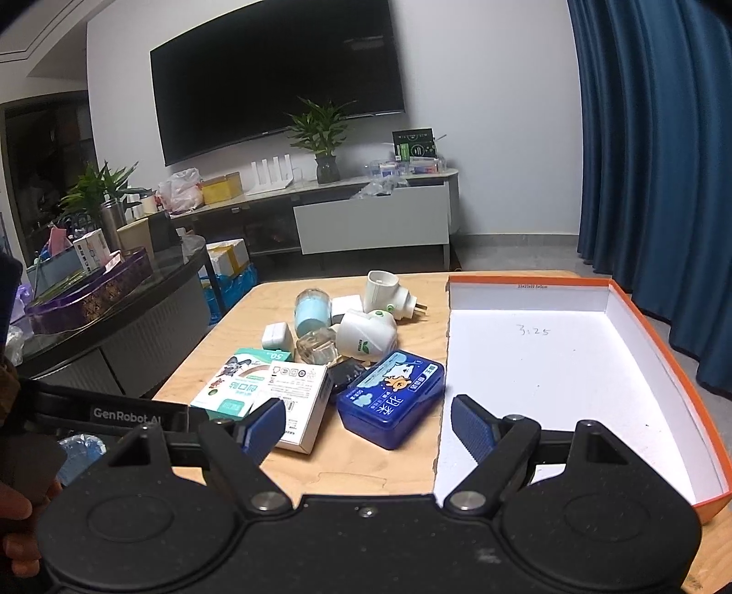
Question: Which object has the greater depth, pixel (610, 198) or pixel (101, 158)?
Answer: Pixel (101, 158)

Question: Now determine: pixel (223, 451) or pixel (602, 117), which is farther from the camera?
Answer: Pixel (602, 117)

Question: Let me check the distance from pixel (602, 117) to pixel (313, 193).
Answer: 1321 mm

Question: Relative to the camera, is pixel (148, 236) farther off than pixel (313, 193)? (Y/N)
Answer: N

